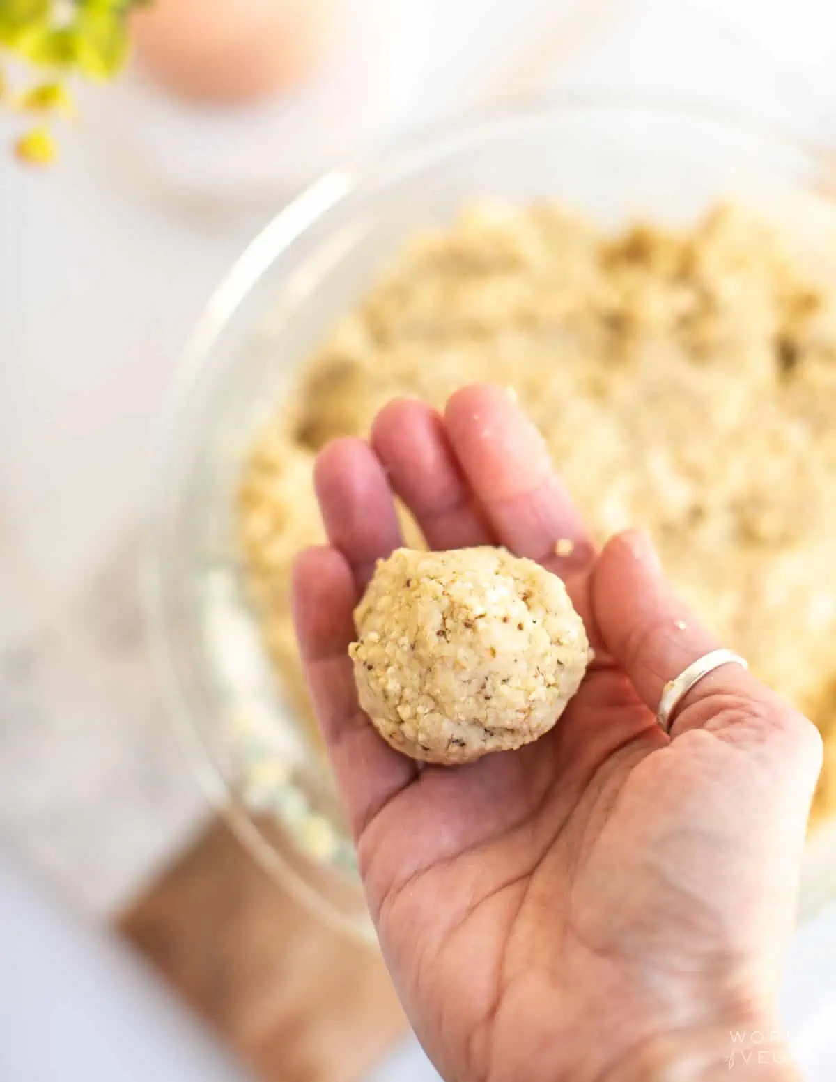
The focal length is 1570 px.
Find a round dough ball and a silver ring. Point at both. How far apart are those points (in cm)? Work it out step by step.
Round dough ball: pixel (466, 653), depth ≈ 29.6 cm
Silver ring: pixel (689, 682), depth ≈ 29.8 cm
Difference in the image plane ≈ 4.3 cm
Depth difference = 29.8 - 29.6 = 0.2 cm
Straight-line distance = √(difference in the image plane² + depth difference²) = √(4.3² + 0.2²) = 4.3 cm
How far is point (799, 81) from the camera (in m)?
0.420
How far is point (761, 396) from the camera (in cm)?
38.3
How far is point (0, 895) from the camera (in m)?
0.426
